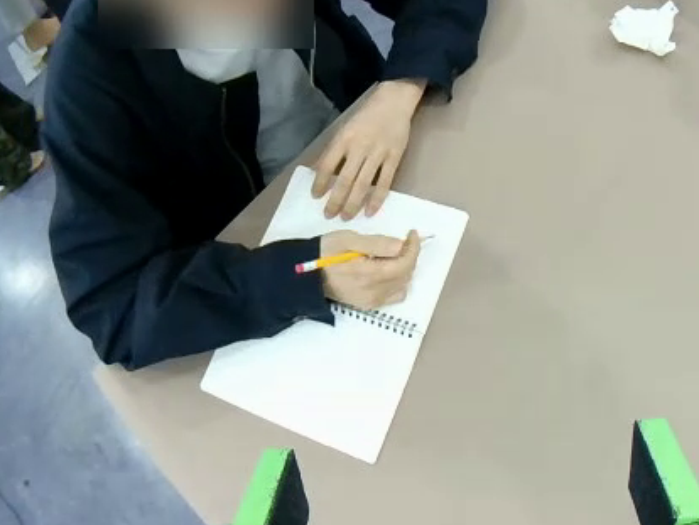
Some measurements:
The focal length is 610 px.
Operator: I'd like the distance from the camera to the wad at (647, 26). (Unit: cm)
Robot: About 64.6 cm.
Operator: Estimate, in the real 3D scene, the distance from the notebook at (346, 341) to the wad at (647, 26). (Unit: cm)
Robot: My estimate is 52.0 cm.
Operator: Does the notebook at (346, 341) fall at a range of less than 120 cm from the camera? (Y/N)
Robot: Y
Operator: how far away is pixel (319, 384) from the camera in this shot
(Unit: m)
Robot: Around 0.622 m.
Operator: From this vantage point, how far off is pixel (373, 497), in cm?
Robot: Pixel (373, 497) sits about 57.5 cm away.
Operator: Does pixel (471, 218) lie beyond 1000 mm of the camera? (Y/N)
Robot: N
